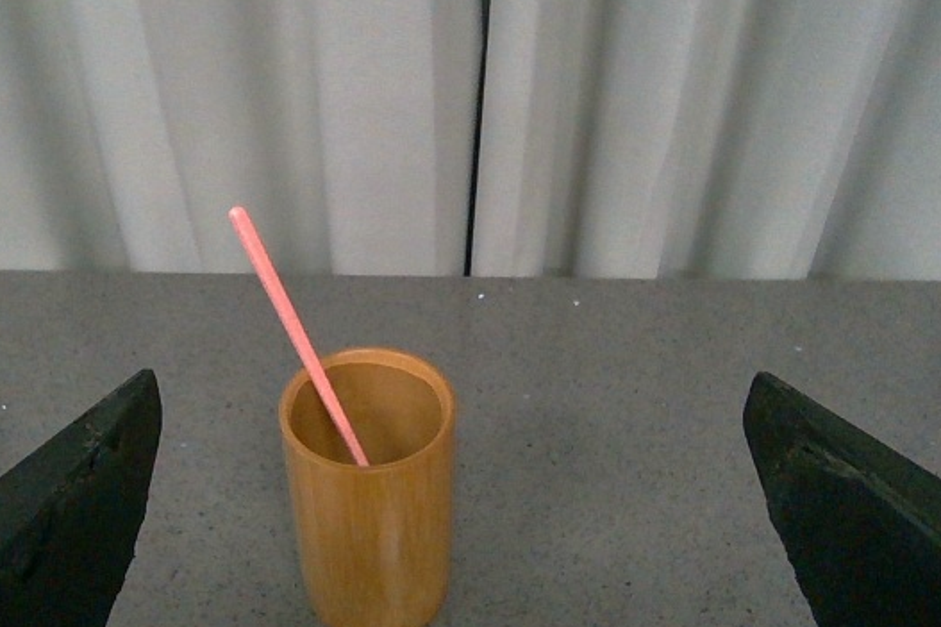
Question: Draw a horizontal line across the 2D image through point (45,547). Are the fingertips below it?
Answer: No.

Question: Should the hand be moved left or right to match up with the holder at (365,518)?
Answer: Left.

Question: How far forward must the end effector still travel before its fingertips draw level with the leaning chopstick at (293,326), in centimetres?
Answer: Roughly 18.9 centimetres.

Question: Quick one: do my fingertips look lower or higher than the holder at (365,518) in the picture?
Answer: Higher.

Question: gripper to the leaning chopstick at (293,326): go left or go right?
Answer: Left.

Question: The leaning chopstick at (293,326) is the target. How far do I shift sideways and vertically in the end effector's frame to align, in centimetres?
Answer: Left: 5.0 centimetres, down: 13.4 centimetres.

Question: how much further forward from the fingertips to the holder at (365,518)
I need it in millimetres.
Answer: Roughly 125 millimetres.

